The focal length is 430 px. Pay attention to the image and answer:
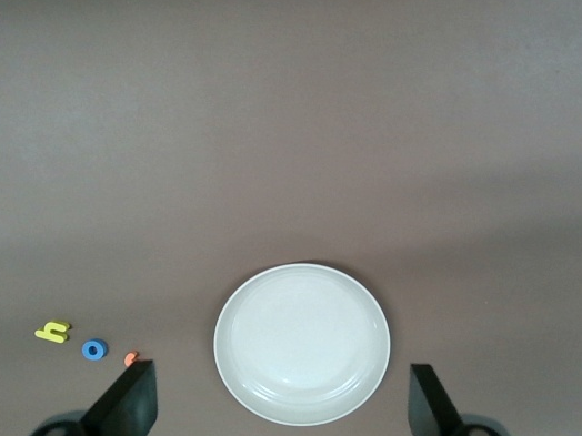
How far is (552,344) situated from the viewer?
49.2cm

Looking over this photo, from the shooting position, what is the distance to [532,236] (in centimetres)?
47.1

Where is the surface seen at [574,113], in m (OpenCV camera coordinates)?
(0.307, -0.113, 0.445)

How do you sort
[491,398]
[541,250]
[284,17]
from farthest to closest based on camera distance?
[491,398]
[541,250]
[284,17]

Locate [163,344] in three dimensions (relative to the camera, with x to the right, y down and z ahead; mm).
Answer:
(-150, 150, 517)

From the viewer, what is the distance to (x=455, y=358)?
0.502m

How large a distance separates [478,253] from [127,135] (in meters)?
0.411

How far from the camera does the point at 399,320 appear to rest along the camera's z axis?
497mm

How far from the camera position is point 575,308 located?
484 mm

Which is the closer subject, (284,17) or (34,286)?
(284,17)

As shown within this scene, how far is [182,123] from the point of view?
1.537ft

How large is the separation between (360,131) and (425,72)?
9.2cm

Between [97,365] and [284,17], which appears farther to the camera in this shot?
[97,365]

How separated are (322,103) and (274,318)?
249 mm

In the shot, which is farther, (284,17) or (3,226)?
(3,226)

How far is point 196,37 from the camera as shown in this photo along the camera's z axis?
451mm

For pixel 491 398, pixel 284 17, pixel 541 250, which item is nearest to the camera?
pixel 284 17

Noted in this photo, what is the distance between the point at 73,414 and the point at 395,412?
0.396 meters

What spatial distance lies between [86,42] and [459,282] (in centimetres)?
48.4

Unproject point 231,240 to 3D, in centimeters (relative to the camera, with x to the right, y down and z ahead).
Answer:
(-6.6, 2.5, 49.0)

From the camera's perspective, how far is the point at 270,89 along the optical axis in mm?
457

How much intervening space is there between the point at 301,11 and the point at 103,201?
0.973 ft

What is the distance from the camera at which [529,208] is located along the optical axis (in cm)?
46.5
